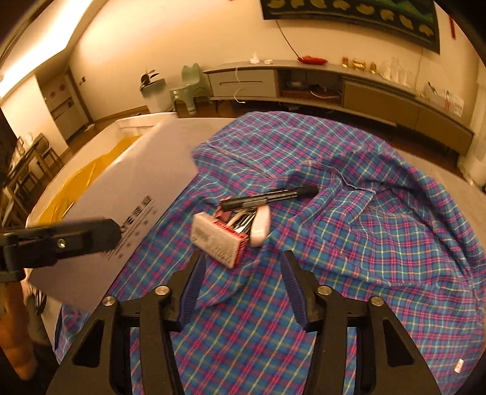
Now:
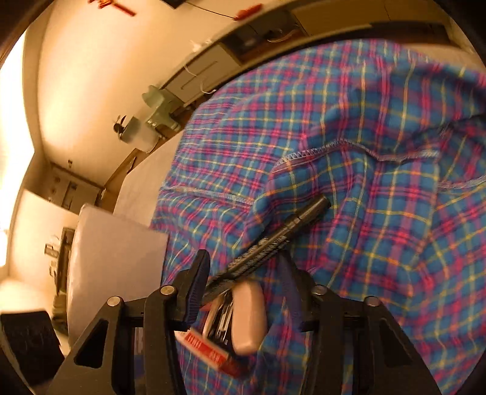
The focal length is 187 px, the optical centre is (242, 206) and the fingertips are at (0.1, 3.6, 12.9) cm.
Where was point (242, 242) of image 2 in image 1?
[272, 186]
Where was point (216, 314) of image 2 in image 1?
[242, 215]
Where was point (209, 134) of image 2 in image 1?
[259, 132]
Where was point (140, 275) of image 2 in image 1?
[170, 182]
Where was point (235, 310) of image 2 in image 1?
[257, 216]
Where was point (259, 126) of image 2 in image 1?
[294, 145]
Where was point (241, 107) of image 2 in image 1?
[289, 130]
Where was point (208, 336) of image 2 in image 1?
[232, 225]
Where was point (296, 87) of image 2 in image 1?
[324, 138]
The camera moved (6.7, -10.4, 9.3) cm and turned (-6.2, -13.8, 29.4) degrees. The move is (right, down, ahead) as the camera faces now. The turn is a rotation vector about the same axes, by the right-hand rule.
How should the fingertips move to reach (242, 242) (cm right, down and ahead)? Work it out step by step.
In image 1: (272, 186)
Lens distortion: small
With the camera's turn undone = (272, 186) rotated by (6.2, 13.8, -29.4) degrees = (299, 139)
Parallax in y = 139 - 242 = -103 px
Pixels from centre = 139 - 206 = -67 px
Depth = (focal length * move down - pixels from centre * move ahead) / parallax = (187 * (-10.4) - (-67) * 9.3) / (-103) = (-1944.8 - (-623.1)) / (-103) = -1321.7 / (-103) = 12.8 cm
Right of the camera = (x - centre x) * depth / focal length = (242 - 242) * 12.8 / 187 = 0.0 cm
Down from the camera = (y - centre y) * depth / focal length = (242 - 206) * 12.8 / 187 = 2.5 cm
Offset = (right, down, depth) - fingertips = (0.0, 2.5, 12.8) - (0.1, 3.6, 12.9) = (-0.1, -1.1, -0.1) cm
Between the fingers? maybe
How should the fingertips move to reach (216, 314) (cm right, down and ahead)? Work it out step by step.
In image 1: (242, 215)
Lens distortion: too large to triangulate
Depth by eye ~ 11.8 cm
Right of the camera ~ -1.9 cm
Down from the camera ~ 7.8 cm
Offset = (right, down, depth) - fingertips = (-1.9, 7.8, 11.8) - (0.1, 3.6, 12.9) = (-2.0, 4.2, -1.1) cm
Between the fingers? no
